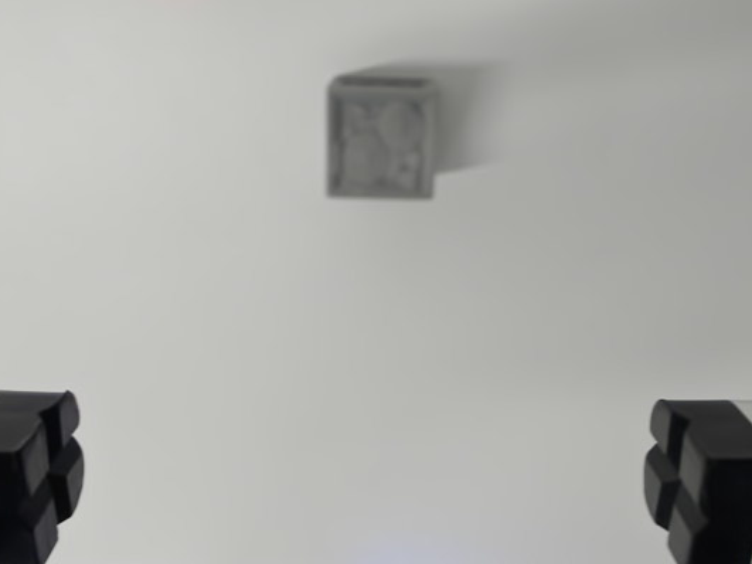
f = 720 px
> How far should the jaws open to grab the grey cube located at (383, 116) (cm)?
5.1 cm or so.
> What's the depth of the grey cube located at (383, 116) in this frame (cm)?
It's 34.4 cm away.
